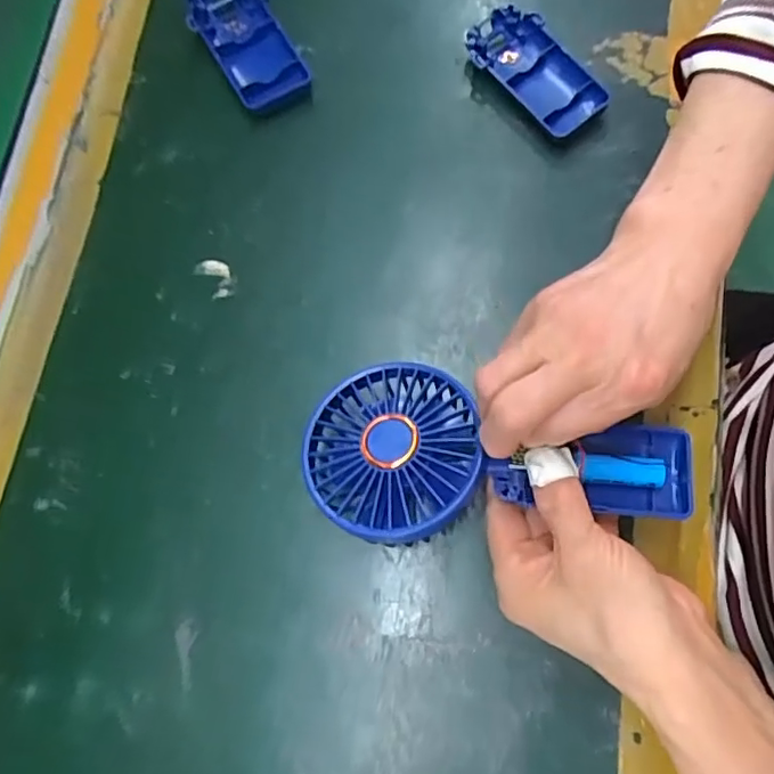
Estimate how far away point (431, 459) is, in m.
0.286
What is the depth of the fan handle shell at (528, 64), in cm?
38.9
